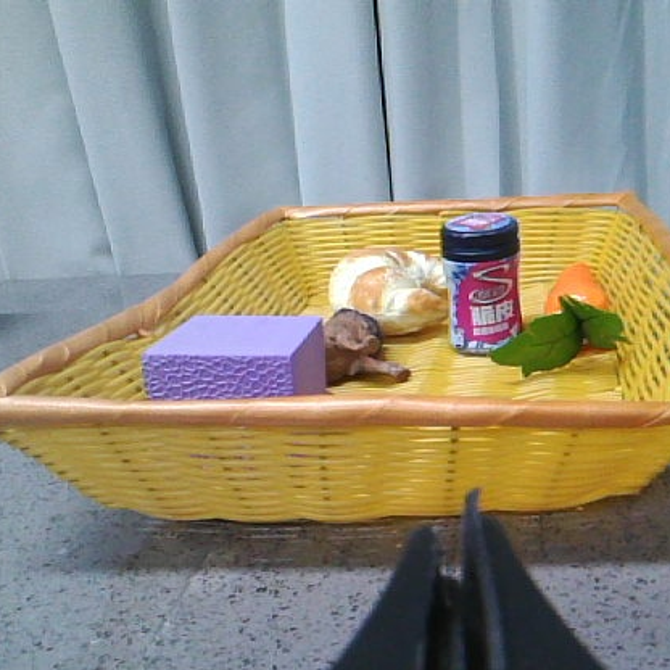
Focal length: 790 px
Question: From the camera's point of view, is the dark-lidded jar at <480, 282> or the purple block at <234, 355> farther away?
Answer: the dark-lidded jar

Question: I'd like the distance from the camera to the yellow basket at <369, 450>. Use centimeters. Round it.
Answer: 27 cm

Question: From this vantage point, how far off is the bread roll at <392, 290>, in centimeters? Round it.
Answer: 50 cm

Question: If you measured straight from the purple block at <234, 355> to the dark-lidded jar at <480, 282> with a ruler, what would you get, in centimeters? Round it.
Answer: 19 cm

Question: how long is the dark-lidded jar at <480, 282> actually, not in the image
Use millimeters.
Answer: 86 mm

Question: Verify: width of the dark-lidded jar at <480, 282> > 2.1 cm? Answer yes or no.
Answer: yes

